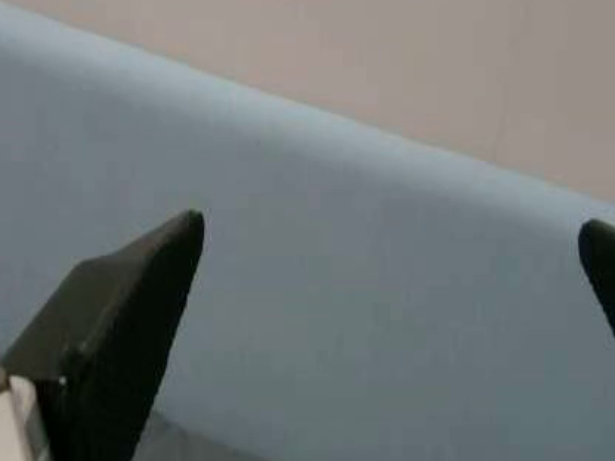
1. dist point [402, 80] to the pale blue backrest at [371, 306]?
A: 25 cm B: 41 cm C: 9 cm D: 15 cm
A
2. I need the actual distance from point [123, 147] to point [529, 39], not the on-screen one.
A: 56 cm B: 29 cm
A
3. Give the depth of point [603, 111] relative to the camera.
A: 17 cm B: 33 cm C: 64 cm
C
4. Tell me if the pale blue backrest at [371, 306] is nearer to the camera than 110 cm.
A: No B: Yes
B
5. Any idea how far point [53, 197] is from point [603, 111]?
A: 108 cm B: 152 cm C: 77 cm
C
